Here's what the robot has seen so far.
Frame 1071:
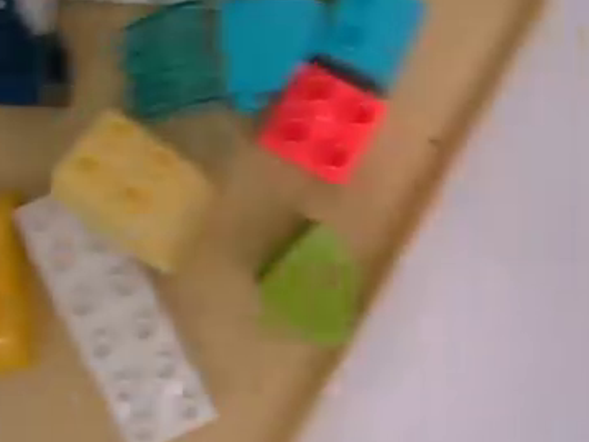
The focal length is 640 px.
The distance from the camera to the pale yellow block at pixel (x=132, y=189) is 213 millimetres.
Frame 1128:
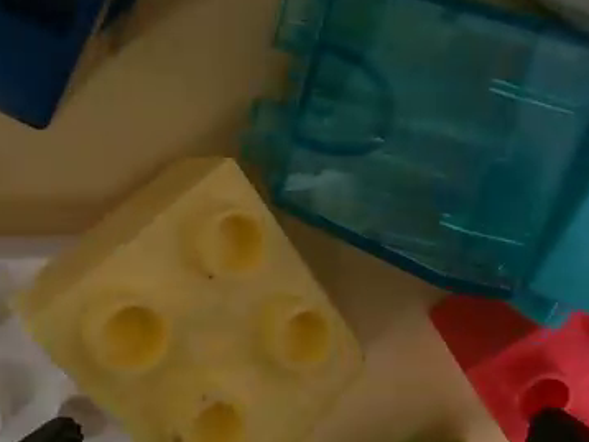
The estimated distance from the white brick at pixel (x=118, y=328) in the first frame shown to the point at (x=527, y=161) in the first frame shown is 162 millimetres.
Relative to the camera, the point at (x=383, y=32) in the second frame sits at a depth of 77 millimetres.
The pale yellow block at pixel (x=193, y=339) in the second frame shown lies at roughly 87 millimetres from the camera.
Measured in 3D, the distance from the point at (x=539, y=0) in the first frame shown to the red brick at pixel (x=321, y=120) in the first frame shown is 99 millimetres.
